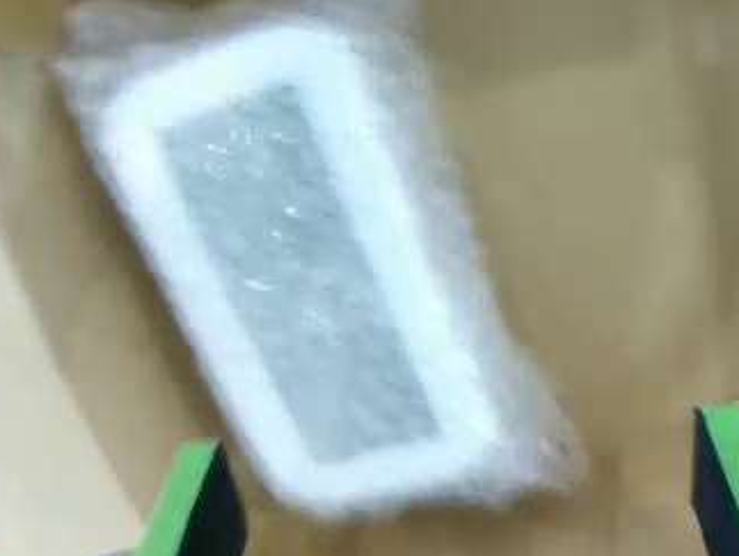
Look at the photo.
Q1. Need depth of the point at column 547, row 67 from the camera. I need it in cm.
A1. That's 23.2 cm.

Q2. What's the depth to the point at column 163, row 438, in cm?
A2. 24.7 cm, roughly.

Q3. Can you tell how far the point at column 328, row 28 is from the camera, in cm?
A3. Maybe 18.8 cm.

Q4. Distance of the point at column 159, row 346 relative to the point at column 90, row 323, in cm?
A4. They're about 3.4 cm apart.

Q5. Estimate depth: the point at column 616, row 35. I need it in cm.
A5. Roughly 22.5 cm.

